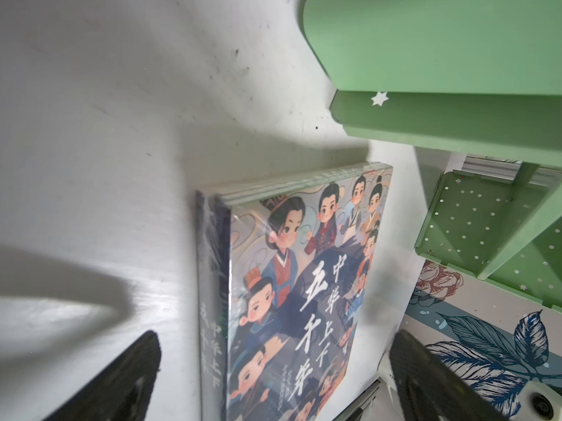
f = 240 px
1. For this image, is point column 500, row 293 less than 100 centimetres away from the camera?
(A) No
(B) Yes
B
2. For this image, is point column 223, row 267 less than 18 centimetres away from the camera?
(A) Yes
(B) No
A
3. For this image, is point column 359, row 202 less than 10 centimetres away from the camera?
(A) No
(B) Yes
A
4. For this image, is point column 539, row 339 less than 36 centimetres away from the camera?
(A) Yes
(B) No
B
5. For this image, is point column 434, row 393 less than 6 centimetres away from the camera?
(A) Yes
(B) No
B
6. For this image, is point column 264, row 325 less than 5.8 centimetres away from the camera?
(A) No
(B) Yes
A
